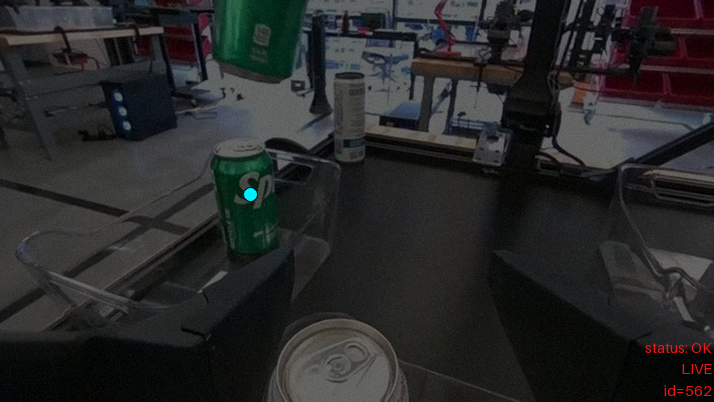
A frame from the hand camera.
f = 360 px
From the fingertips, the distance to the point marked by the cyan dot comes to 304 mm.
